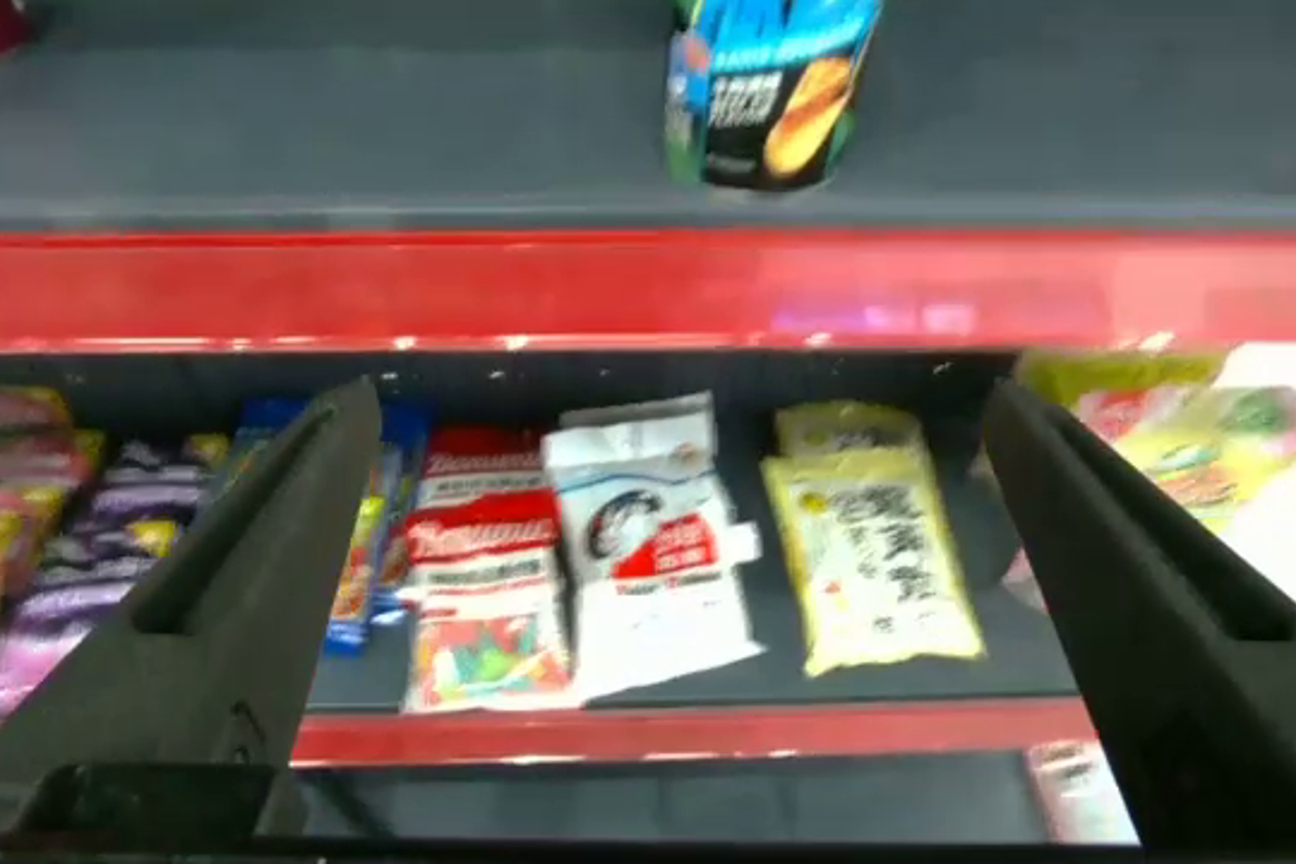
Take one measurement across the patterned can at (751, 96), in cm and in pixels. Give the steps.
Actual size ~ 6.0 cm
Opposite edges: (666, 96), (855, 96)
Apparent size = 855 - 666 = 189 px
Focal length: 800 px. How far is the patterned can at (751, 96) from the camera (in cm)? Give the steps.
Distance = focal length * actual size / apparent size = 800 * 6.0 / 189 = 25.4 cm
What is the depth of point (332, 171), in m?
0.28
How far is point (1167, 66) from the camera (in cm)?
34.4
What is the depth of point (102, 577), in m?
0.63
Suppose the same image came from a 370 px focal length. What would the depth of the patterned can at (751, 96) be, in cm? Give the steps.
Distance = focal length * actual size / apparent size = 370 * 6.0 / 189 = 11.7 cm
